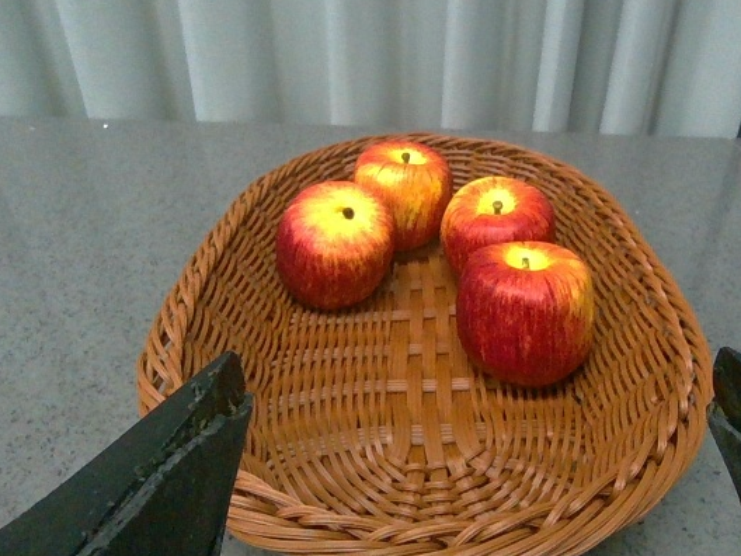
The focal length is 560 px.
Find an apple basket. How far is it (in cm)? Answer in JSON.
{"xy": [392, 457], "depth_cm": 24.8}
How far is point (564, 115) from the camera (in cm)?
66.3
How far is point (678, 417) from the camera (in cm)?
19.6
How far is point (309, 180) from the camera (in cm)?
40.2
